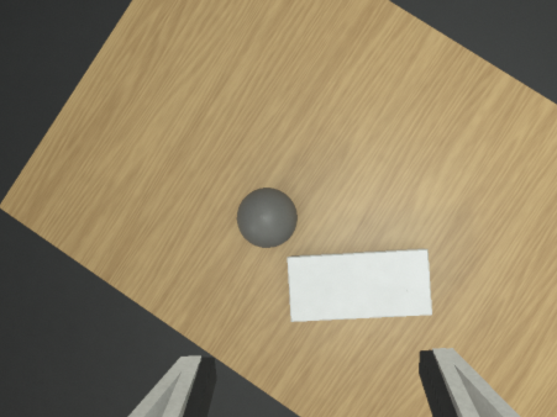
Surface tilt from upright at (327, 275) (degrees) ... 90
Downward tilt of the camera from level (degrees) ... 81
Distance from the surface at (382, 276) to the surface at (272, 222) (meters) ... 0.078
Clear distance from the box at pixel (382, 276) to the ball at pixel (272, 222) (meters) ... 0.009
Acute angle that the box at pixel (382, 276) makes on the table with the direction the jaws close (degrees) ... 2
